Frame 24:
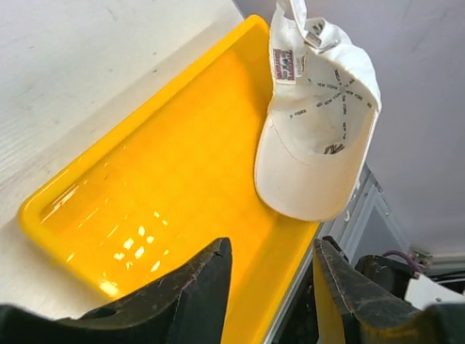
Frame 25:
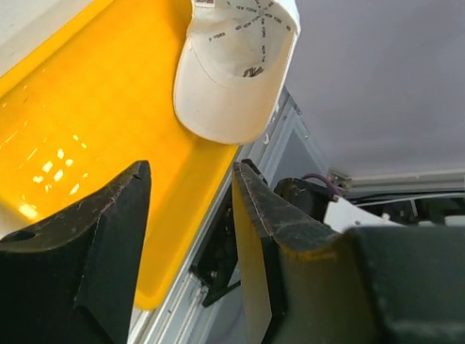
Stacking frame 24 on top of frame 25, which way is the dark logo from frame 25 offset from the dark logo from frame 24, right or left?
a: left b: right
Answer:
a
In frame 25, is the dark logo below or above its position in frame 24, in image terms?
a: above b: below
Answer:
a
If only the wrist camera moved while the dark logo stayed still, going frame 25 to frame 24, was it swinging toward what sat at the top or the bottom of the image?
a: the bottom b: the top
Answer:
b
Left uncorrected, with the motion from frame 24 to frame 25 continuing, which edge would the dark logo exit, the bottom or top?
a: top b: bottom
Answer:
a
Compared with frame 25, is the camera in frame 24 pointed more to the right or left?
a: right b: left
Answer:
b
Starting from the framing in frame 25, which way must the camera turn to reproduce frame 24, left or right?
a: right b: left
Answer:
b
